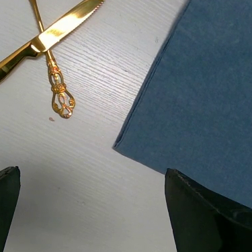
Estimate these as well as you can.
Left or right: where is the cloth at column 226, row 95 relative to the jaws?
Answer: Right!
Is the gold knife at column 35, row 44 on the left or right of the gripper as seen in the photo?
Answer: Left, as far as I can tell.
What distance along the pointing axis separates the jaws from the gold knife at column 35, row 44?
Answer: 17.9cm from the fingertips.
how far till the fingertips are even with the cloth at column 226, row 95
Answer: 17.2cm in the pointing direction.
